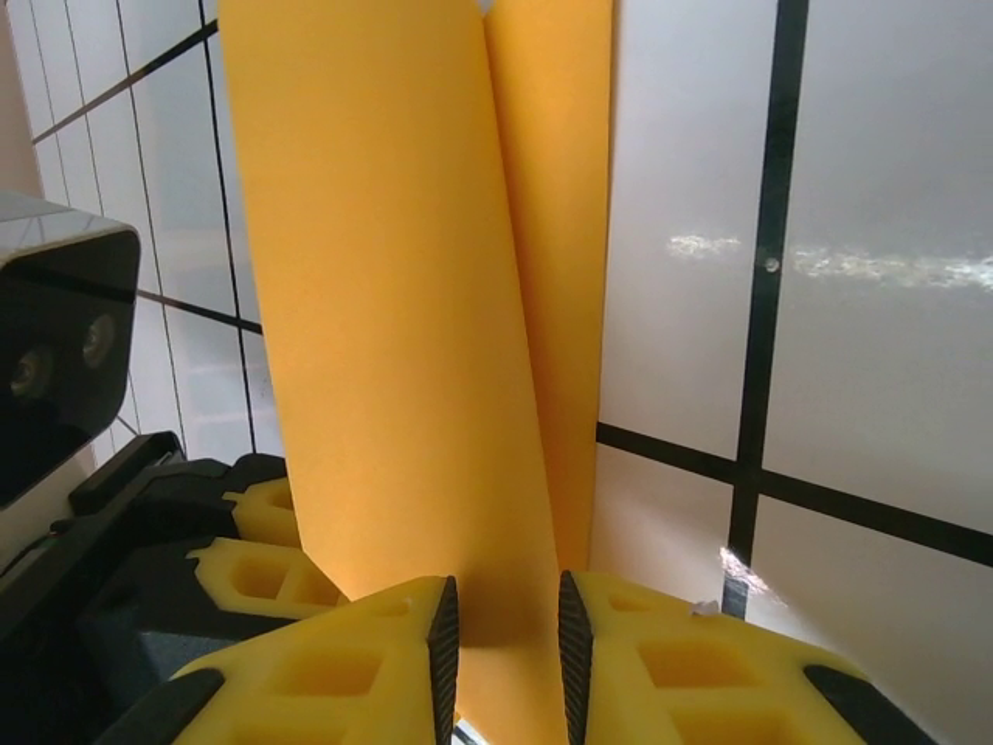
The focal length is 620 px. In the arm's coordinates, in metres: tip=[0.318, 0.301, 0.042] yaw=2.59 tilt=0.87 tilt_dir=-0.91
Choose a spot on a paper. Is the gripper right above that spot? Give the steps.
Paper: at (388, 311)
Going straight down, the gripper lands at: (627, 543)
Error right in the image: about -0.020 m
Error up in the image: about 0.044 m
Image right, in the arm's axes = (cos(yaw), sin(yaw)) = (cos(2.59), sin(2.59)) = (-0.852, 0.524)
Image up, in the arm's axes = (-sin(yaw), cos(yaw)) = (-0.524, -0.852)
Move = error right * image right + error up * image up = -0.020 * (-0.852, 0.524) + 0.044 * (-0.524, -0.852) = (-0.006, -0.048) m
New position = tip + move = (0.318, 0.301) + (-0.006, -0.048) = (0.312, 0.253) m
Length of the move = sqrt((-0.006)^2 + (-0.048)^2) = 0.048 m
Lined up (within 0.02 m)? 0.048 >= 0.02, so no
